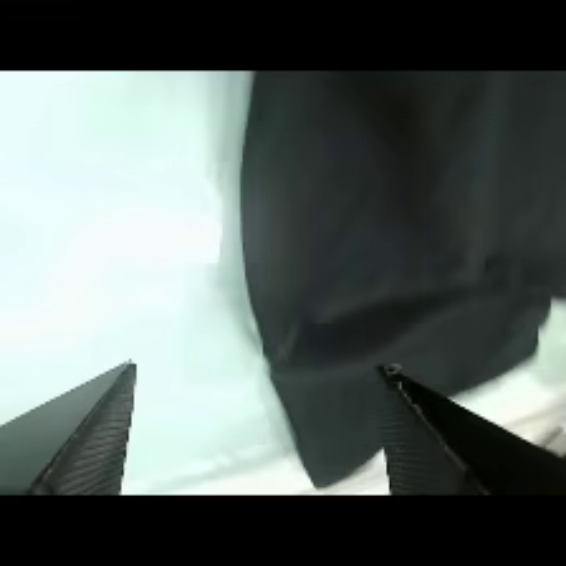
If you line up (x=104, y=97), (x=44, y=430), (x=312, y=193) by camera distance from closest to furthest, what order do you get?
(x=44, y=430)
(x=104, y=97)
(x=312, y=193)

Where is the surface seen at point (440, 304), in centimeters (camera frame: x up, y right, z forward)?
(-0.7, 9.9, 33.9)

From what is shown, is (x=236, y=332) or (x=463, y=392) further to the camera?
(x=463, y=392)

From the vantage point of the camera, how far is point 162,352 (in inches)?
9.76

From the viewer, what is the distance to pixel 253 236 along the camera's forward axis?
0.755ft

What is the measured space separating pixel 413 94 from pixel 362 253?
7.4 cm

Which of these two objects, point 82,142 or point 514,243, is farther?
point 514,243

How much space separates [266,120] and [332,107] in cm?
2.6

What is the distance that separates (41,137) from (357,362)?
0.710 ft

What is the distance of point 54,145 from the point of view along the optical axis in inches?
6.77

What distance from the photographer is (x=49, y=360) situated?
0.724 ft

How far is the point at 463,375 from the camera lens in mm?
422

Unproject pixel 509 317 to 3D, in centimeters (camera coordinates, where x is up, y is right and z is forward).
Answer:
(-1.6, 16.1, 39.8)

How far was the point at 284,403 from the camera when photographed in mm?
323

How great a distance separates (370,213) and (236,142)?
0.263 ft

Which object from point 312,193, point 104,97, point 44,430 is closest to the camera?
point 44,430

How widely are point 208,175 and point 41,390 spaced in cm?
10.3

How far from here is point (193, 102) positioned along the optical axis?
183mm

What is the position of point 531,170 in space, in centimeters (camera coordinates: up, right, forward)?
(6.0, 13.2, 29.8)

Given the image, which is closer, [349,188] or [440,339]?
[349,188]

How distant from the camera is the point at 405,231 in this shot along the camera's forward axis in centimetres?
27.7

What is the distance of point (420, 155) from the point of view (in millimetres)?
248

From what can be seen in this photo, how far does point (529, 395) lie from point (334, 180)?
381mm
